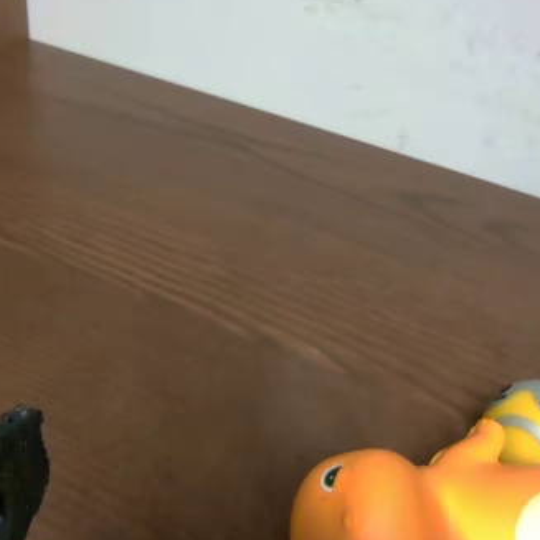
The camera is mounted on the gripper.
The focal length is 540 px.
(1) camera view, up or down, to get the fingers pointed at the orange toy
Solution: down
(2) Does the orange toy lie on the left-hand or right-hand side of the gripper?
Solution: right
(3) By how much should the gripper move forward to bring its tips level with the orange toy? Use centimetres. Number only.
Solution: 7
